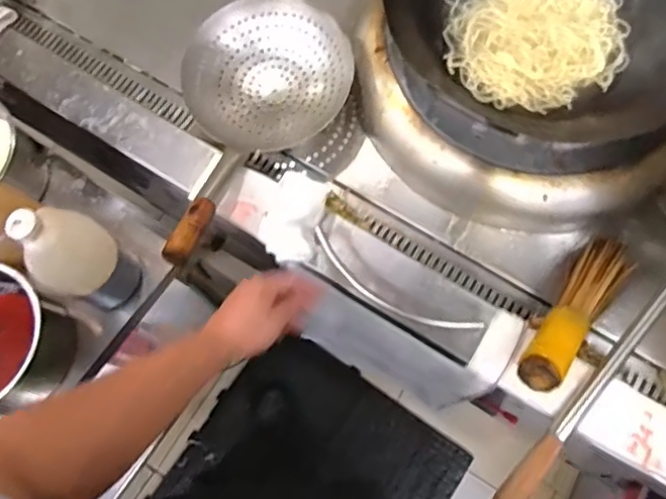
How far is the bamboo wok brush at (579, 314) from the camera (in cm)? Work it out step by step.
Edge pixels: (617, 241), (530, 389)
Actual size across the line of sight ≈ 22.2 cm
Apparent size = √((617 - 530)² + (389 - 241)²) = 172 px
Focal length ≈ 590 px
Distance from the camera = focal length × actual size / apparent size = 590 × 22.2 / 172 = 76.2 cm
